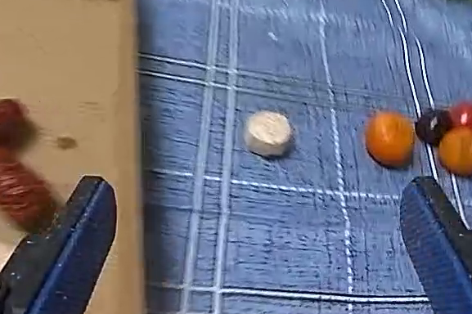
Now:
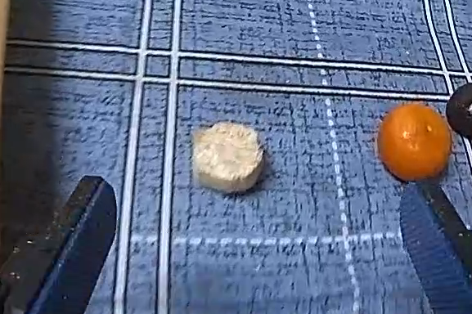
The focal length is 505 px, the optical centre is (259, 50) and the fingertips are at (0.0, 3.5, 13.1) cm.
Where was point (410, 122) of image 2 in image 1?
[386, 123]
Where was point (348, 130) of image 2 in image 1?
[345, 129]
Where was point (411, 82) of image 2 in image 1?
[391, 104]
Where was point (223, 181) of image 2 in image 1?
[267, 146]
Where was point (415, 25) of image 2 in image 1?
[396, 68]
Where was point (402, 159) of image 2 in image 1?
[379, 147]
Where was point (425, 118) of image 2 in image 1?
[397, 123]
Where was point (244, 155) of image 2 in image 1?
[280, 132]
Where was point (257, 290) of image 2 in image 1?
[283, 215]
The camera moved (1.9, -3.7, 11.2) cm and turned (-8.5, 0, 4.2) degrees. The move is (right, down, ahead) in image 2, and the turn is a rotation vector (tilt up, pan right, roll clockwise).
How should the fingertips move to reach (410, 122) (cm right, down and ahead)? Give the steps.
Same point in image 1: (386, 123)
Lens distortion: small
With the camera's turn undone = (386, 123) rotated by (8.5, 0, -4.2) degrees = (387, 38)
Parallax in y = 38 - 122 = -84 px
Pixels from centre = 38 - 50 = -12 px
Depth = (focal length × move down - pixels from centre × move ahead) / parallax = (505 × (-3.7) - (-12) × 11.2) / (-84) = (-1868.5 - (-134.4)) / (-84) = -1734.1 / (-84) = 20.6 cm
Right of the camera ≈ 6.4 cm
Down from the camera ≈ 3.1 cm
From the fingertips = (right, down, depth) - fingertips = (6.4, 3.1, 20.6) - (0.0, 3.5, 13.1) = (6.4, -0.4, 7.5) cm
Between the fingers? no
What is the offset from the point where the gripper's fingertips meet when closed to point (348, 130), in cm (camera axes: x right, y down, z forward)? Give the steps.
Same point in image 1: (345, 129)
Lens distortion: small
With the camera's turn undone = (345, 129) rotated by (8.5, 0, -4.2) degrees = (347, 47)
Parallax in y = 47 - 130 = -83 px
Pixels from centre = 47 - 50 = -3 px
Depth = (focal length × move down - pixels from centre × move ahead) / parallax = (505 × (-3.7) - (-3) × 11.2) / (-83) = (-1868.5 - (-33.6)) / (-83) = -1834.9 / (-83) = 22.1 cm
Right of the camera = (x - centre x) × depth / focal length = (348 - 259) × 22.1 / 505 = 3.9 cm
Down from the camera = (y - centre y) × depth / focal length = (130 - 50) × 22.1 / 505 = 3.5 cm
From the fingertips = (right, down, depth) - fingertips = (3.9, 3.5, 22.1) - (0.0, 3.5, 13.1) = (3.9, 0.0, 9.0) cm
Between the fingers? no
